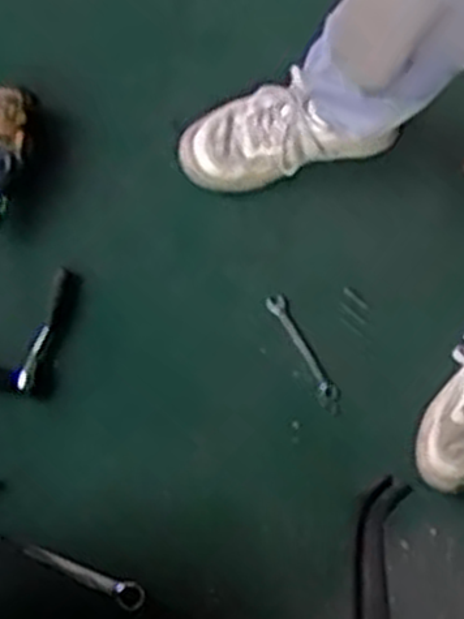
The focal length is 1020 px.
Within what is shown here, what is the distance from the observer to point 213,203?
1.22 metres

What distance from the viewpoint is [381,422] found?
3.913 feet

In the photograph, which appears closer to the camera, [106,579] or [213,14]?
[106,579]

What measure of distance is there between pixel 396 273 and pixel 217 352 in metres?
0.24

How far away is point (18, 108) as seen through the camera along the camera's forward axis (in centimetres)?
121.2

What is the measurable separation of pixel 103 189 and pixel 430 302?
1.354 feet

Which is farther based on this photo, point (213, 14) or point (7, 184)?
point (213, 14)

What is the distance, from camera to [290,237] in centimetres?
120.3

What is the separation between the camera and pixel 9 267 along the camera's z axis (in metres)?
1.19

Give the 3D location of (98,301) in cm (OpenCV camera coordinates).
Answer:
(-15.4, -0.9, 119.9)

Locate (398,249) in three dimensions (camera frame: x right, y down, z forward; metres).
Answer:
(0.200, -0.072, 1.227)

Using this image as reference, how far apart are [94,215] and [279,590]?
482mm

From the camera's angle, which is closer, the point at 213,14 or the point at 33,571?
the point at 33,571

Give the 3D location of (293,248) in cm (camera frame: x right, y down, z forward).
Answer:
(7.3, -7.2, 120.2)

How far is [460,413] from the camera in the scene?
1.11 meters

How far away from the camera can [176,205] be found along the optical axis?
1.22 meters

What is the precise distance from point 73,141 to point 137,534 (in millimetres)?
477

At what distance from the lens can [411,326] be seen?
122.1 centimetres

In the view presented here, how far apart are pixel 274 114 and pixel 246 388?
1.032 feet

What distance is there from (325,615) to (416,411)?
26.0cm

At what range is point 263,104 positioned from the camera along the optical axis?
1.17 metres
